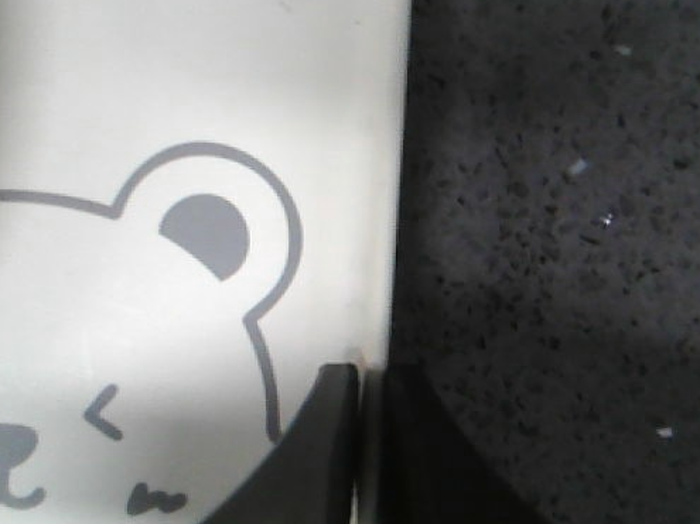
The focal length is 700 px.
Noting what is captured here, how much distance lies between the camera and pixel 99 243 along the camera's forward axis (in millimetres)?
136

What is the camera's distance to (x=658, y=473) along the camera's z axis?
0.129 m

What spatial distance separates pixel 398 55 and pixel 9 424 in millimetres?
102

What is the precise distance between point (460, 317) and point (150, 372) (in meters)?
0.060

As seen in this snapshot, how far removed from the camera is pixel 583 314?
0.425ft

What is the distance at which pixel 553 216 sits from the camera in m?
0.130

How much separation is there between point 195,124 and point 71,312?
0.043 m

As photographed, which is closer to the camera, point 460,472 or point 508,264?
point 460,472

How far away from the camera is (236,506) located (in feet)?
0.251

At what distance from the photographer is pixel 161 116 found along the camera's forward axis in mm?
134

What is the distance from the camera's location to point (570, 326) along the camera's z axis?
130 millimetres

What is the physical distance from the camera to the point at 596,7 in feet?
0.418

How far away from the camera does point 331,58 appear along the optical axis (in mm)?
133

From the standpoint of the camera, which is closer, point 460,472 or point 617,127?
point 460,472

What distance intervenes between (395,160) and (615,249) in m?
0.044

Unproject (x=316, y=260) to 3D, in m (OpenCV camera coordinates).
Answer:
(-0.007, 0.000, 0.135)

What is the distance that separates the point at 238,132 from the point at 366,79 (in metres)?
0.027

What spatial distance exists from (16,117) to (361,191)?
6.7 cm

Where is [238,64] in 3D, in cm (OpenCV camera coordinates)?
(-2.1, -3.8, 13.3)

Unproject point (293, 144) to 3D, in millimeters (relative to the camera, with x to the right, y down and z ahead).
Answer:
(-11, -23, 134)

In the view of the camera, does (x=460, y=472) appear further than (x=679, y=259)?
No
